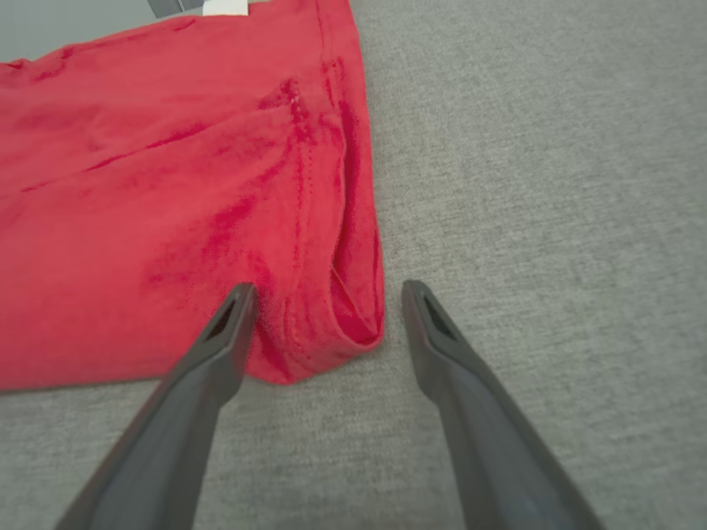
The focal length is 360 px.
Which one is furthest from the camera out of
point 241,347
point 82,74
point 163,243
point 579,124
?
point 82,74

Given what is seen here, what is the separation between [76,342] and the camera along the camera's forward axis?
10.0cm

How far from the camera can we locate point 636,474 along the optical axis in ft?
0.282

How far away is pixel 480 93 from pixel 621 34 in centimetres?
7.4

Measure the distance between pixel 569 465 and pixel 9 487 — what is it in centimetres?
14.6

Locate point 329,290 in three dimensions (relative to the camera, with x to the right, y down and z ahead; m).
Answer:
(-0.006, 0.007, 0.097)

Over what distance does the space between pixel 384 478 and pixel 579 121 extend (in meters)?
0.135

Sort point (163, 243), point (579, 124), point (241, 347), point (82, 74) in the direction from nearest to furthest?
1. point (241, 347)
2. point (163, 243)
3. point (579, 124)
4. point (82, 74)

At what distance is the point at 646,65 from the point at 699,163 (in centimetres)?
5.4

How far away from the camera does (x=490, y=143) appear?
0.135m

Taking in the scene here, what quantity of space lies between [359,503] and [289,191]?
0.290 feet

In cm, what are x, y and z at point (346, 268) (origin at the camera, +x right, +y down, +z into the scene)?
(-0.2, 0.1, 10.8)

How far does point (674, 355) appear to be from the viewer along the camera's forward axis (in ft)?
0.319

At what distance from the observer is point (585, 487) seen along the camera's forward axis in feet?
0.279

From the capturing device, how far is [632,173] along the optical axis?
0.124 m

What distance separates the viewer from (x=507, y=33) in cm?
17.1

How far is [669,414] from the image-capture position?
91 mm

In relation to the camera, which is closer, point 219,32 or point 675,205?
point 675,205

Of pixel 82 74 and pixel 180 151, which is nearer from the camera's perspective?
pixel 180 151

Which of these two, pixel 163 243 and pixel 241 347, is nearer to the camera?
pixel 241 347

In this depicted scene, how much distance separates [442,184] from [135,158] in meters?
0.115

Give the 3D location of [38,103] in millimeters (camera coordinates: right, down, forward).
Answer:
(-161, -83, 167)

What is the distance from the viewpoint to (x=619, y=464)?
0.087 meters
